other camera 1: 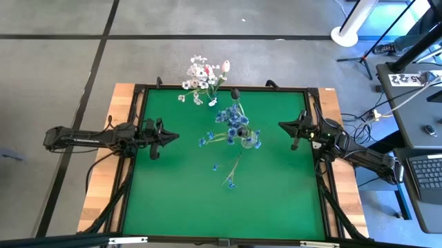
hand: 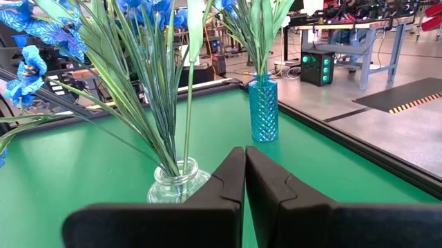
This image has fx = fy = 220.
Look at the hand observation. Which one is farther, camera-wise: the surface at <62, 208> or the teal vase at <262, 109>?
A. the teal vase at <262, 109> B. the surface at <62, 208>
A. the teal vase at <262, 109>

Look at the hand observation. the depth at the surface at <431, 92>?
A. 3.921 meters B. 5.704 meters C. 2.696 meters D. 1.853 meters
C. 2.696 meters

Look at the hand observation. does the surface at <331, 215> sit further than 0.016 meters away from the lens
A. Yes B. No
A. Yes

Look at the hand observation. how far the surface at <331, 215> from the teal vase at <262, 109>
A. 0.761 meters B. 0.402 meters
B. 0.402 meters

